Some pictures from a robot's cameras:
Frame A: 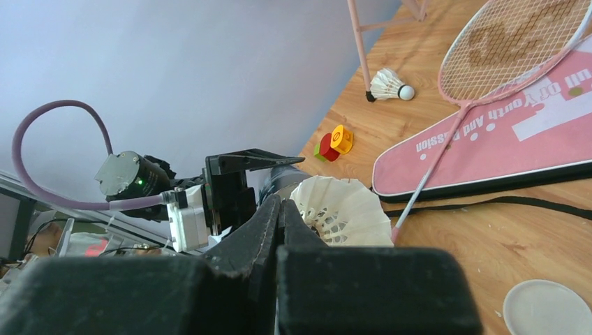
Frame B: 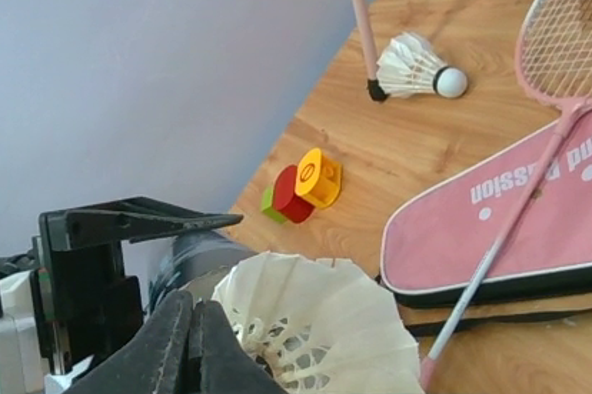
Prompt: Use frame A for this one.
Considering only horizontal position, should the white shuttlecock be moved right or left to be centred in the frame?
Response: left

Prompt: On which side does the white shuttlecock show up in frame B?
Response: right

